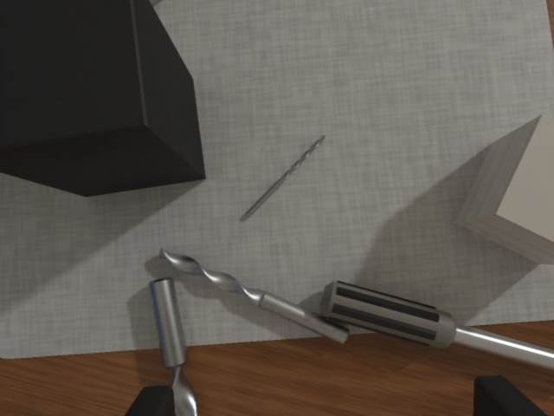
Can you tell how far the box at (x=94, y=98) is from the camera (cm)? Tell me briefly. The box at (x=94, y=98) sits about 14.3 centimetres away.
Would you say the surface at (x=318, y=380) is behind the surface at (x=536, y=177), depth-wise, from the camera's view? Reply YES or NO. YES
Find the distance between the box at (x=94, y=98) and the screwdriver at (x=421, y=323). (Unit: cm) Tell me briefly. Approximately 16.8 centimetres.
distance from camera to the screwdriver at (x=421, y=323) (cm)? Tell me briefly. Close to 20.9 centimetres.
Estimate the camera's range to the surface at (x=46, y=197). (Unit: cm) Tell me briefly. 24.1 centimetres from the camera.
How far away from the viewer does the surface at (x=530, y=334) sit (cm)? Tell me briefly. It's about 22.5 centimetres away.
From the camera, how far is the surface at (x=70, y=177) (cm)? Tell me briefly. Around 19.1 centimetres.
